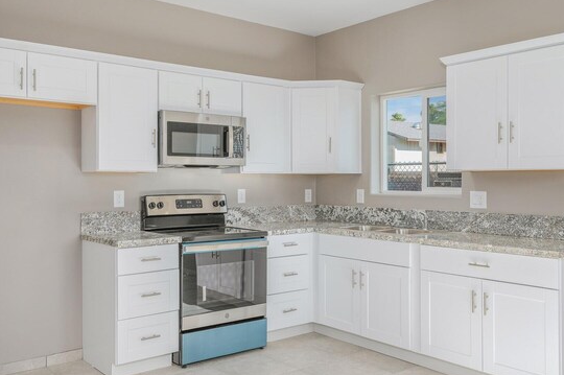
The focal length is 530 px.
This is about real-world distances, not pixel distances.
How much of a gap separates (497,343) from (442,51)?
2.09 m

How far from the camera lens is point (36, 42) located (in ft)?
11.2

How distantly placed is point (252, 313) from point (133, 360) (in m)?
0.88

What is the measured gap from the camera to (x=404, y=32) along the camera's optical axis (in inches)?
167

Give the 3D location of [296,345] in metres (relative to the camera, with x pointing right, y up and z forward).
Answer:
(0.10, -1.17, 3.97)

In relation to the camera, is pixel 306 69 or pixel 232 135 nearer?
pixel 232 135

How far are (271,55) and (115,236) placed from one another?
2.17 meters

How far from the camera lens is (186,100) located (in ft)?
12.4

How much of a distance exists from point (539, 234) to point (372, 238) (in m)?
1.05

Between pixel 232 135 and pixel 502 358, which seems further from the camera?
pixel 232 135

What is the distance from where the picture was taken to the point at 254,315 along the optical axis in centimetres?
378

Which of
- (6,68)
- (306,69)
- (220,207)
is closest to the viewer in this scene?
(6,68)

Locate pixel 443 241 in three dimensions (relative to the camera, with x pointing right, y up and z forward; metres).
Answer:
(0.99, -0.33, 3.31)

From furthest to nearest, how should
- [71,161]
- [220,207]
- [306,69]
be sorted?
[306,69] → [220,207] → [71,161]

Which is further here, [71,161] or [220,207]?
[220,207]

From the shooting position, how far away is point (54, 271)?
139 inches

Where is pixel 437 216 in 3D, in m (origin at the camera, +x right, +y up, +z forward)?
(1.15, -0.22, 4.02)

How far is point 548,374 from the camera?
2.84 meters

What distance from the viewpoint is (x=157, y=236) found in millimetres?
3448

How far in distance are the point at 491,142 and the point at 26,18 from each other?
3.05 meters

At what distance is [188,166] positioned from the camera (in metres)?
3.78

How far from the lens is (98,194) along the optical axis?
3699mm

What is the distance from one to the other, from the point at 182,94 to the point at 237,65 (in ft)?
2.84
